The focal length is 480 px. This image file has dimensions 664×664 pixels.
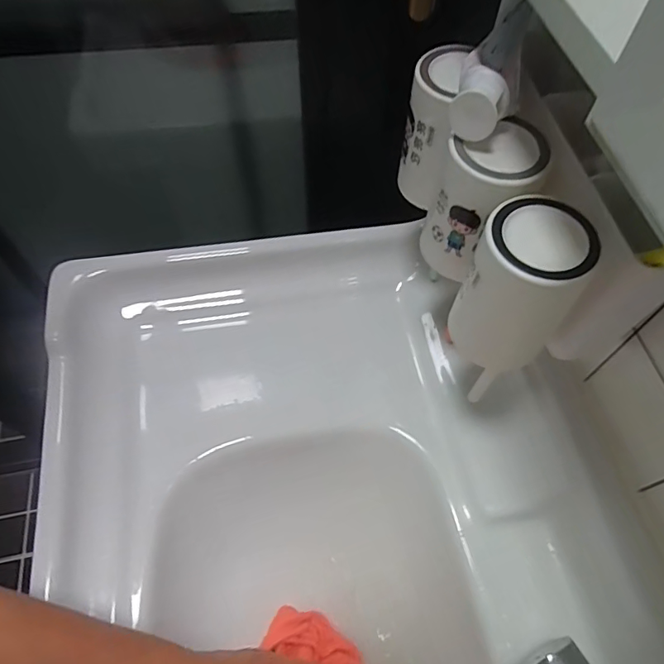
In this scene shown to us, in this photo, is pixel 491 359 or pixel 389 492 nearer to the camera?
pixel 491 359

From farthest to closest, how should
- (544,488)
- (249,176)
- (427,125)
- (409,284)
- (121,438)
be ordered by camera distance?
1. (249,176)
2. (409,284)
3. (121,438)
4. (544,488)
5. (427,125)

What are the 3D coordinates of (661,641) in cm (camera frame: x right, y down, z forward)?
(25.6, 23.9, 34.1)

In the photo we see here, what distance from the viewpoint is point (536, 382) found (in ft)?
1.443

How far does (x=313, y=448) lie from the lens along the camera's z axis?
1.663 feet

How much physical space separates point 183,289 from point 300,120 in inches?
11.65

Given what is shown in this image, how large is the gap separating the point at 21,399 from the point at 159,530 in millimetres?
484

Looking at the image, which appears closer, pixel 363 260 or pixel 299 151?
pixel 363 260

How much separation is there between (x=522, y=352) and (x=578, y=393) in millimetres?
108

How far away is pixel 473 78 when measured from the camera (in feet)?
0.975

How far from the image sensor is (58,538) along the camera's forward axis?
47.8 centimetres

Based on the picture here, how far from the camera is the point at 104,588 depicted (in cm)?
48.7

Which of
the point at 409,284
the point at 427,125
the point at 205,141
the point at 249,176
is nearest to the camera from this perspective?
the point at 427,125

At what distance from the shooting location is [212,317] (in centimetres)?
53.0

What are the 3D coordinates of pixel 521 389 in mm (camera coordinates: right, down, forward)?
(185, 57, 452)

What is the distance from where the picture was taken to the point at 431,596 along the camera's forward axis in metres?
0.469

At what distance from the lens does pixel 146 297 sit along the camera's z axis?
0.516 metres

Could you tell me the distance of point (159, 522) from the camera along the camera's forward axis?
0.500m

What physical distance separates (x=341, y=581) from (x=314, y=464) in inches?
5.17

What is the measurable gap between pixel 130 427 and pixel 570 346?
42.4 cm

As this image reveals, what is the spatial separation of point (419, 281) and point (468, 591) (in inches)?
13.16

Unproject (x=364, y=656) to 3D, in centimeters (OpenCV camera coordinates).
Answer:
(3.4, 34.0, 47.6)

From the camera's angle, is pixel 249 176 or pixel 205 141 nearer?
pixel 205 141
